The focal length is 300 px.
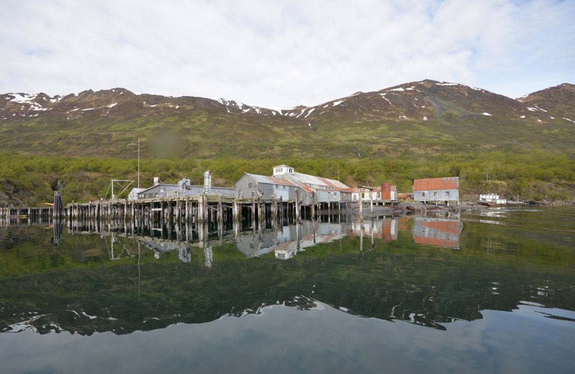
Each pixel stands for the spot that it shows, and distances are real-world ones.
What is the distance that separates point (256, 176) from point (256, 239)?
23836mm

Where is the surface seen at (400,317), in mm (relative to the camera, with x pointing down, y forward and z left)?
(3289, 7623, -2859)

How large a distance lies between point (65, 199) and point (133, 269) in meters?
71.4

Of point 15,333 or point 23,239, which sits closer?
point 15,333

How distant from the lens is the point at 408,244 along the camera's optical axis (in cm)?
1873

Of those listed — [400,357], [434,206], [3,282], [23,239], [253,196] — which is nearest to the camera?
[400,357]

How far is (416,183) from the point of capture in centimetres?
7289

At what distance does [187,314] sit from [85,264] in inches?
377

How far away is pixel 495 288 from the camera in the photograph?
9615 millimetres

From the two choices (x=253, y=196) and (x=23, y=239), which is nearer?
(x=23, y=239)

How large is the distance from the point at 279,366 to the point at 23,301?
29.0 ft

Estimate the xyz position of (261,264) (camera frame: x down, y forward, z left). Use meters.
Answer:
(3.63, 14.06, 1.21)

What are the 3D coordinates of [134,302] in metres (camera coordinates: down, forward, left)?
(3.50, 9.04, 4.60)

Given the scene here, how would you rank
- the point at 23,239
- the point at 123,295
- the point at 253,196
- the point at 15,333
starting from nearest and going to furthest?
the point at 15,333, the point at 123,295, the point at 23,239, the point at 253,196

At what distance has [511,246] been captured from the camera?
55.4 feet

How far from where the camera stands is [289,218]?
158 ft

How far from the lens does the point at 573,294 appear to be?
29.5 ft

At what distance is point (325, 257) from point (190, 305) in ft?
27.2

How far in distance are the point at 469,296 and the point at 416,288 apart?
147 cm

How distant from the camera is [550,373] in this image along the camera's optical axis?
17.0 feet

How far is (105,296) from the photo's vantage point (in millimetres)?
9574

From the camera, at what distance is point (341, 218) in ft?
155

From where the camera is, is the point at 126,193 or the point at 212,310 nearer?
the point at 212,310
